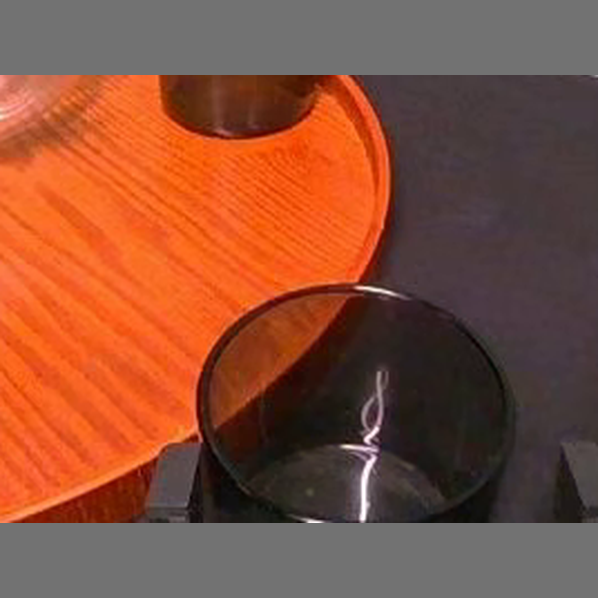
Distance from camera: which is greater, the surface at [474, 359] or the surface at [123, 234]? The surface at [123, 234]
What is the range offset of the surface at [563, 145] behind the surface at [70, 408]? 11.3cm
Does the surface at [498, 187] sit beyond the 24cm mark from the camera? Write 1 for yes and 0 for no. 1
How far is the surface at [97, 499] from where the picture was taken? 21.8cm
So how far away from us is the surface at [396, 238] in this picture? 31.8cm
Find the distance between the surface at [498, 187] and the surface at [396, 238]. 5.6cm
